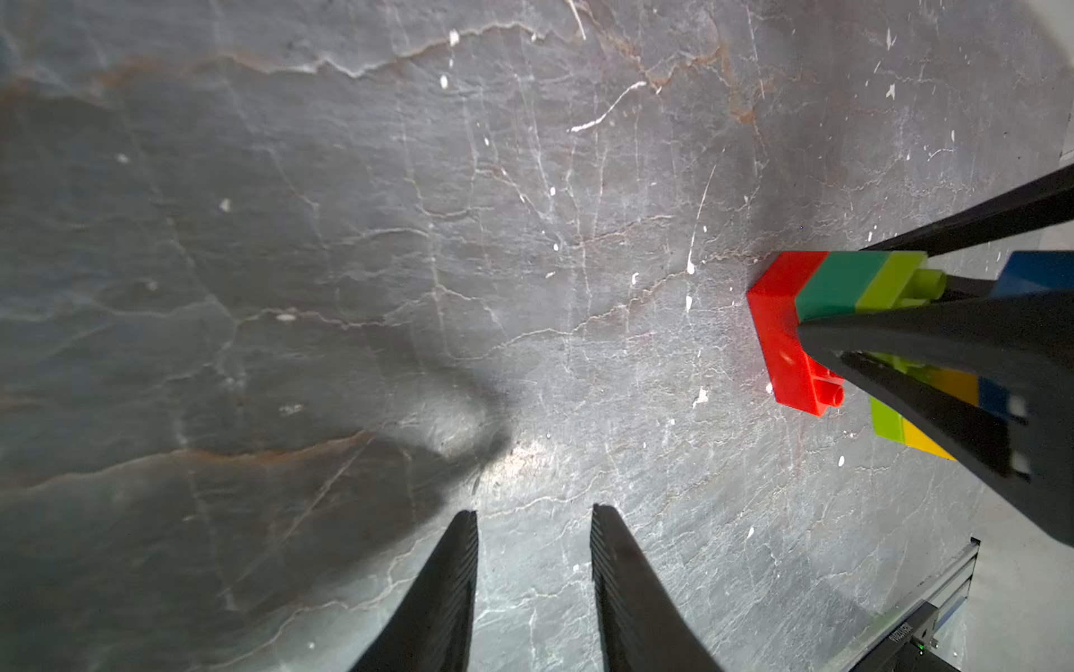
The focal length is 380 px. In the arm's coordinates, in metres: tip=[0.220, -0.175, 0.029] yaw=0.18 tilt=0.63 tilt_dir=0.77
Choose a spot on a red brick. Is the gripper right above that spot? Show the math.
Red brick: pixel (779, 326)
Going straight down, the gripper lands at: (499, 496)
Gap right in the image ≈ 0.125 m
Gap up in the image ≈ 0.040 m
Image right, in the arm's axes = (cos(yaw), sin(yaw)) = (cos(0.18), sin(0.18)) = (0.984, 0.179)
Image up, in the arm's axes = (-sin(yaw), cos(yaw)) = (-0.179, 0.984)
Move = gap right * image right + gap up * image up = 0.125 * (0.984, 0.179) + 0.040 * (-0.179, 0.984) = (0.116, 0.062) m
Target = tip + move = (0.220, -0.175) + (0.116, 0.062) = (0.336, -0.113) m
Length of the move = sqrt(0.116^2 + 0.062^2) = 0.132 m
Lined up (within 0.02 m)? 0.132 >= 0.02, so no
